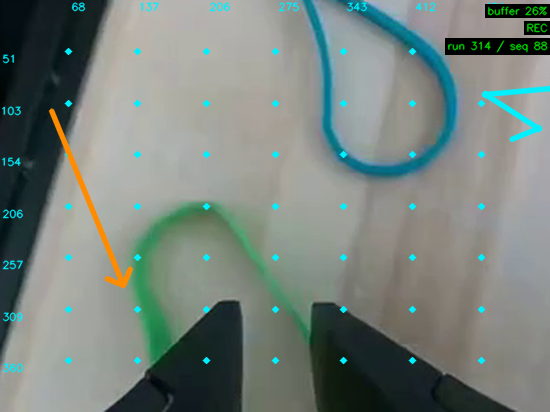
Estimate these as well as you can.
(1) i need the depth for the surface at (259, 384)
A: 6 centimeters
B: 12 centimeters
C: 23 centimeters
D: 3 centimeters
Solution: B
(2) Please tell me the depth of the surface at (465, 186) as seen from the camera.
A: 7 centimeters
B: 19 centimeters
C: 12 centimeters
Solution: C
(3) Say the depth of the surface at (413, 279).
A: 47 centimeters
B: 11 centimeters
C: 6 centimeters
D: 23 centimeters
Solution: B
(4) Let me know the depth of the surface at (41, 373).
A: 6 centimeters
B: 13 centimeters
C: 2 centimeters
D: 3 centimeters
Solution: B
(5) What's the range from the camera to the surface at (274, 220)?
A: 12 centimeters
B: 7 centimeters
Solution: A
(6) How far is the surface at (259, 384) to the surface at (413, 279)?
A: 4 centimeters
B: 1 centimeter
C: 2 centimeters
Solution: A
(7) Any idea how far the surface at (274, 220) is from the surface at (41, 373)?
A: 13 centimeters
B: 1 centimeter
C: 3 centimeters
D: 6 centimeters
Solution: D
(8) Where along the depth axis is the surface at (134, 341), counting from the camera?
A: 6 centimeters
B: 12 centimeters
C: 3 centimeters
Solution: B
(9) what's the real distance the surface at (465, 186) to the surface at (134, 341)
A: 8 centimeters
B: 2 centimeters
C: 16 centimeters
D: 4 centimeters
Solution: A
